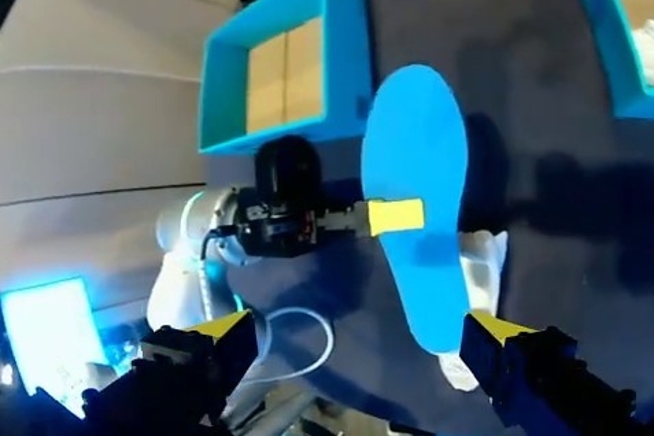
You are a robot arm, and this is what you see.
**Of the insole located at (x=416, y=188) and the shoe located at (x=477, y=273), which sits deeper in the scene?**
shoe

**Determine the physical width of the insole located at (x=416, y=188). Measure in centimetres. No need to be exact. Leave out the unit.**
7

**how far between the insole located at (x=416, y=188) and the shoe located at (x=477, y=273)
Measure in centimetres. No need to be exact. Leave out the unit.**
21

